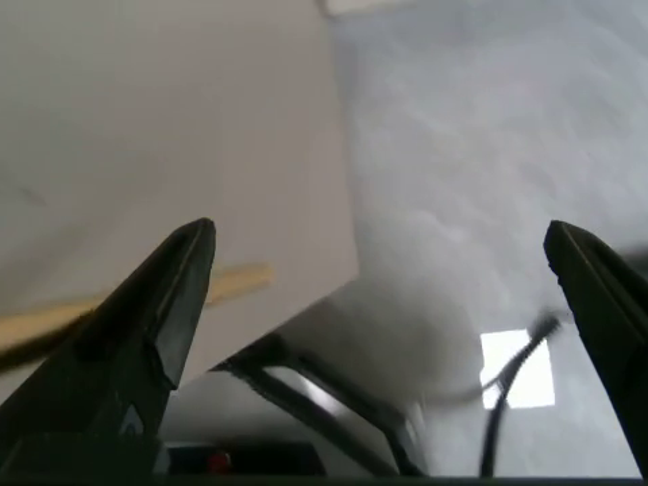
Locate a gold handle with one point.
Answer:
(29, 344)

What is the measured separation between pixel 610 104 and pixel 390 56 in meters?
0.353

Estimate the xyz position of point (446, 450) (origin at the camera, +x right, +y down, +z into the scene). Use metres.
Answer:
(0.217, 0.367, 0.766)

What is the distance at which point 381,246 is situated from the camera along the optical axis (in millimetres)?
746

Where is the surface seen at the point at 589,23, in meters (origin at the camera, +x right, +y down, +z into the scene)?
(0.409, -0.339, 0.650)

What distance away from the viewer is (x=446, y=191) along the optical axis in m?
0.715

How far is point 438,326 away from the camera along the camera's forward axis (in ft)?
2.427

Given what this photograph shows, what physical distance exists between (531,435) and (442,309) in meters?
0.263

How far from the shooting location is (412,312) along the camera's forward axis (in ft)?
2.448

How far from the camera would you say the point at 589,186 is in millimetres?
668

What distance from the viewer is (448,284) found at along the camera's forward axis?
2.375 feet

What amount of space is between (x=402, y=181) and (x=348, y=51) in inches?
9.35

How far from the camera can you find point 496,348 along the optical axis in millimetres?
724

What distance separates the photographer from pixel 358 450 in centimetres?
58.7

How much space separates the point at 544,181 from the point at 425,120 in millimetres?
214

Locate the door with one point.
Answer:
(123, 135)
